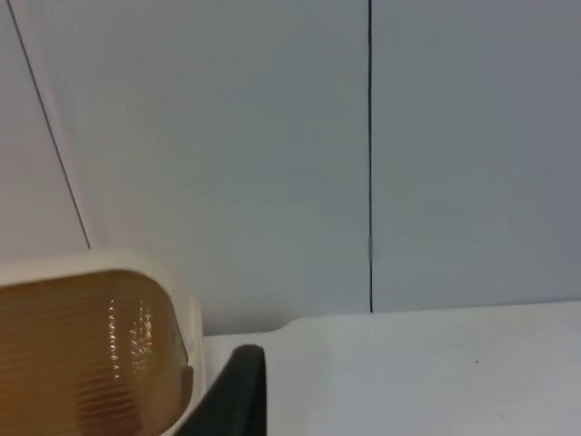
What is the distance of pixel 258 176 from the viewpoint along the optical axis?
0.74 meters

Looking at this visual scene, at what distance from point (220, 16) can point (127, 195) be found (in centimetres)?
27.0

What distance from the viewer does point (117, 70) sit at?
0.65 metres

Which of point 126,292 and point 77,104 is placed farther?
point 77,104

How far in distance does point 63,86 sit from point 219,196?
9.09 inches

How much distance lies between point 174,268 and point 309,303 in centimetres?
21.4

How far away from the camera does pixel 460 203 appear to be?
761 mm

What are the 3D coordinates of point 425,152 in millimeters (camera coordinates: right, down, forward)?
(175, -106, 717)

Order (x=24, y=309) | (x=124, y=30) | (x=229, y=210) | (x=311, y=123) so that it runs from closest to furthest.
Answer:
(x=24, y=309) → (x=124, y=30) → (x=311, y=123) → (x=229, y=210)

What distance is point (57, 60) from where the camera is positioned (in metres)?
0.65

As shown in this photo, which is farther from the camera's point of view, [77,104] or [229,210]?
[229,210]

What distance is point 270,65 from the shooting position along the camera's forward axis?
651 mm

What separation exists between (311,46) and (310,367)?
429 millimetres

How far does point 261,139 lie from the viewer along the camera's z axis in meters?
0.70

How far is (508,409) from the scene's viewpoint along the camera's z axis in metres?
0.69

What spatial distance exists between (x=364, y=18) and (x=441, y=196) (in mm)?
263

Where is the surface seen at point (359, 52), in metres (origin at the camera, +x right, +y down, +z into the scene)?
(0.080, -0.210, 0.643)

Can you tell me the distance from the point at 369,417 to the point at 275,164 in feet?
1.13

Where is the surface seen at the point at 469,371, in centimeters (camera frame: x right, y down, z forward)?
(24.3, 18.5, 75.3)

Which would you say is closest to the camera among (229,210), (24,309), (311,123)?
(24,309)

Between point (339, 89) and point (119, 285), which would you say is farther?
point (339, 89)

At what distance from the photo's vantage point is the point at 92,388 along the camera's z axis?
0.55 meters

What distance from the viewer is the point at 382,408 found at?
0.71 m
